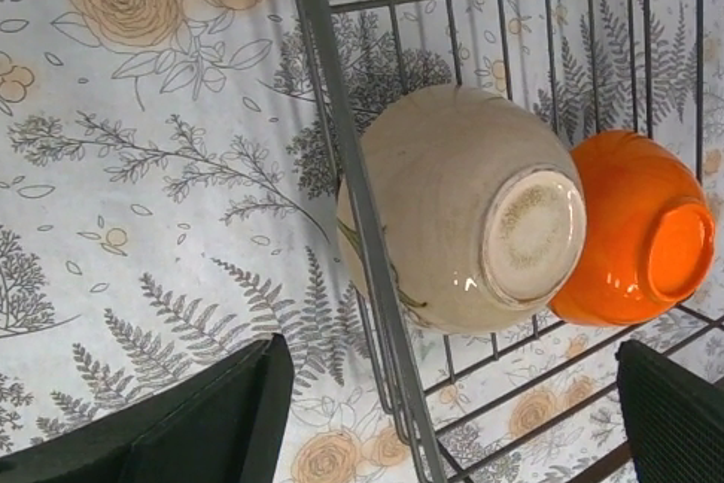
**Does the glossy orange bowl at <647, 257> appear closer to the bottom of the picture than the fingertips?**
No.

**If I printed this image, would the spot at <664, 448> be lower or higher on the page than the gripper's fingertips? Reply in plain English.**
The spot at <664, 448> is lower in the image.

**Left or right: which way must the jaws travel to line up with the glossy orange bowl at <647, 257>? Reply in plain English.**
The answer is right.

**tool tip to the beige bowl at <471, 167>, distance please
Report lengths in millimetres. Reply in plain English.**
Something like 110 mm.

